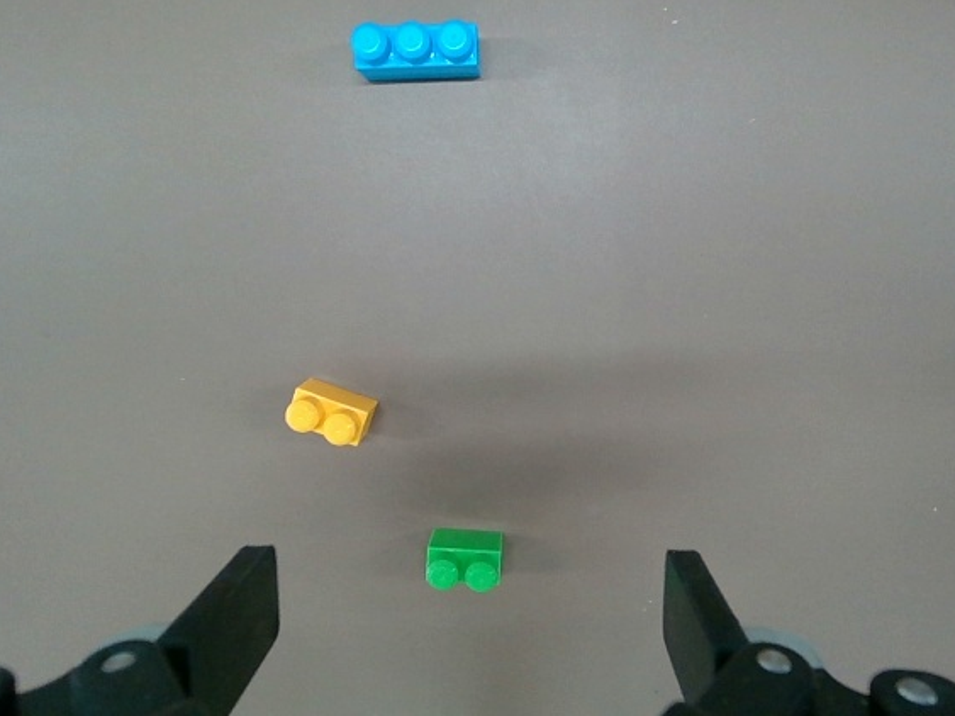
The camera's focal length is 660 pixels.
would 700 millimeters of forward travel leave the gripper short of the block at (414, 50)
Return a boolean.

false

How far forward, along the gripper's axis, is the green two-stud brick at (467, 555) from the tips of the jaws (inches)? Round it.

The axial distance from the jaws to the green two-stud brick at (467, 555) is 15 inches.

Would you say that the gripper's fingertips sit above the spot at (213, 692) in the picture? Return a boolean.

True.

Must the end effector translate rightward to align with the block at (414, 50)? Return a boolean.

false

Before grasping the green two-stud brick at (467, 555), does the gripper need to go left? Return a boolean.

true

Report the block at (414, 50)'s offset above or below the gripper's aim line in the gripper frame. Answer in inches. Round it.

The TCP, moving up or down in the gripper frame to center on the block at (414, 50), needs to go 9 inches up.

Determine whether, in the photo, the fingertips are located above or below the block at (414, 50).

In the photo, the fingertips are below the block at (414, 50).

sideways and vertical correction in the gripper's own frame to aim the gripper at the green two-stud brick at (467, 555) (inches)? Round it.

The in-plane displacement from the gripper axis to the green two-stud brick at (467, 555) amounts to 1 inch to the left and 7 inches down.

